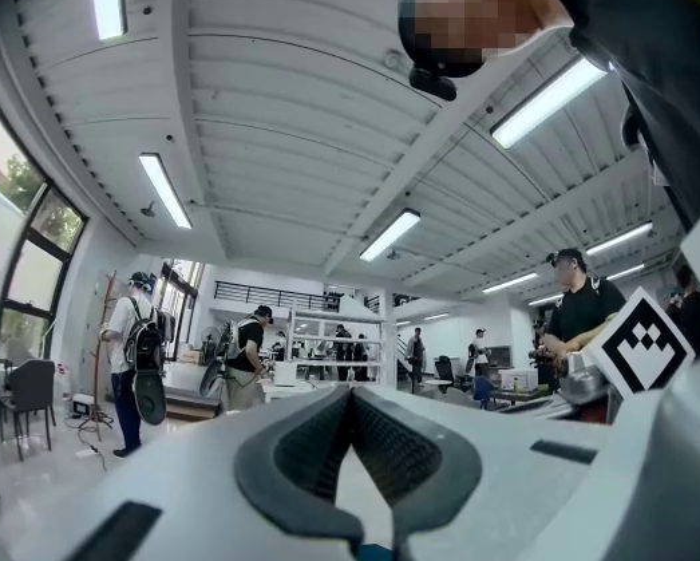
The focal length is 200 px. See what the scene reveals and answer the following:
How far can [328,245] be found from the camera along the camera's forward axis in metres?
3.37

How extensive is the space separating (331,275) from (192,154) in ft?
10.40

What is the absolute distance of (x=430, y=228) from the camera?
279.4 cm

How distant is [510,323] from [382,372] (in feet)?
10.96

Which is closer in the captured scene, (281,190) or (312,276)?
(281,190)

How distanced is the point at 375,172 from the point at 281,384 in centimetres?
256.1

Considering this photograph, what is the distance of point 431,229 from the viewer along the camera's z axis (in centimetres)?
282.9

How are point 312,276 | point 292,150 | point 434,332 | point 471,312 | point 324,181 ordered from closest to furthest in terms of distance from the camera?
point 292,150, point 324,181, point 312,276, point 471,312, point 434,332

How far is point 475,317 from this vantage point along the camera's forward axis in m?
4.68

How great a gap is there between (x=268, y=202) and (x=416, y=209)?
1860 mm

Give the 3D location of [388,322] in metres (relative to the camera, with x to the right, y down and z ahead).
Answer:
(0.845, 0.901, 4.288)

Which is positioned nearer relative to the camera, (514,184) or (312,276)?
(514,184)

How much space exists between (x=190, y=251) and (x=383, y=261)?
12.058ft

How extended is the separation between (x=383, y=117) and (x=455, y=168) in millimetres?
910

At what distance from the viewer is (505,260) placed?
349.6cm

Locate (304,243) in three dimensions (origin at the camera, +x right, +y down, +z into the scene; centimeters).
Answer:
(-75.2, -62.5, 328.0)

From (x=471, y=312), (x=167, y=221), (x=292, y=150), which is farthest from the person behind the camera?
(x=471, y=312)

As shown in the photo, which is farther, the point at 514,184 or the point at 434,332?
the point at 434,332

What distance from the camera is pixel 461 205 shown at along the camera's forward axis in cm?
227.5

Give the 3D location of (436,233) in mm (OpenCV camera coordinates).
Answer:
(1317, -718, 2901)

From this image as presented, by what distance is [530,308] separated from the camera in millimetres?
4475

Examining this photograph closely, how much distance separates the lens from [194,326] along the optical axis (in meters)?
5.68

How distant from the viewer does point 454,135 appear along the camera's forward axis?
1.46 meters
